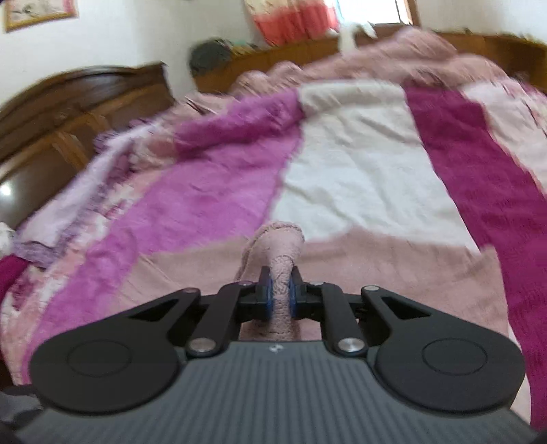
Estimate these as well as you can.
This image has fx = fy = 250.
In terms of distance to the camera, which is greater: pixel (288, 15) or pixel (349, 385)? Answer: pixel (288, 15)
What's the z-distance of pixel (71, 273) from the camera? Answer: 40.2cm
how far is pixel (288, 15) from pixel (433, 291) in real life Answer: 262.1cm
How far is pixel (207, 256) from where the picture was taken? Answer: 34.2cm
For this image, is the camera closer to pixel (433, 291) or not, when compared with pixel (258, 296)? Yes or no? Answer: no
How far into the scene is pixel (339, 10), counting from the camera? Answer: 198.3cm
Find the real distance, not the image one, between pixel (207, 256) and pixel (71, 273). Answer: 36.0cm
